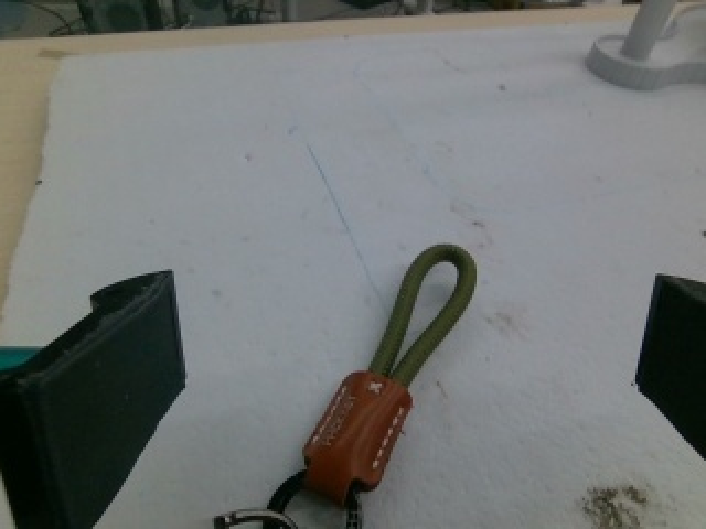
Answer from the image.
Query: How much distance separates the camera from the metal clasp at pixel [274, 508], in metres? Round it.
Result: 0.14 metres.
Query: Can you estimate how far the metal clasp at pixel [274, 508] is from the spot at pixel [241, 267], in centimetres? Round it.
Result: It comes to 10 centimetres.
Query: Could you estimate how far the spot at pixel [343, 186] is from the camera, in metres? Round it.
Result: Depth: 0.24 metres.
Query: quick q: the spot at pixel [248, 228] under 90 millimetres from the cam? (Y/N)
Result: N.
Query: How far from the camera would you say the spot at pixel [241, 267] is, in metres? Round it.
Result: Looks like 0.20 metres.
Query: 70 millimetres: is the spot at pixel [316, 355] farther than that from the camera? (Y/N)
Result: Y.
